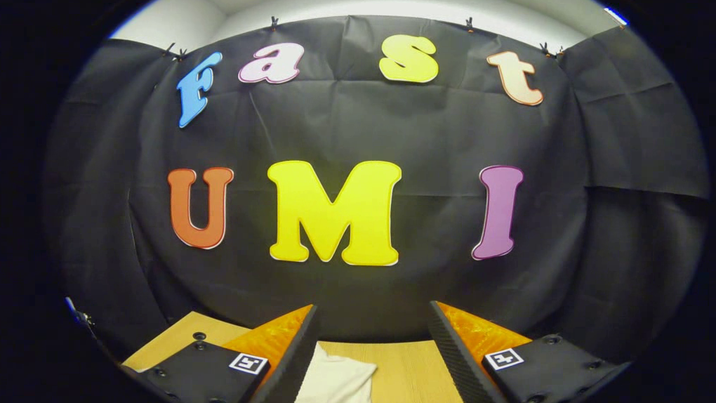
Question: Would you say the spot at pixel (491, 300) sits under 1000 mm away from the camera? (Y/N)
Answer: Y

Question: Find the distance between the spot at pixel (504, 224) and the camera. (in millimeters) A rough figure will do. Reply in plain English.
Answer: It's roughly 577 mm from the lens.

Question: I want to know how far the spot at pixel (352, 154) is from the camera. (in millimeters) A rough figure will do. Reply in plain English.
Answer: 609 mm, roughly.

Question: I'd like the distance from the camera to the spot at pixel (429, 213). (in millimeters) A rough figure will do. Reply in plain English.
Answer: Approximately 594 mm.

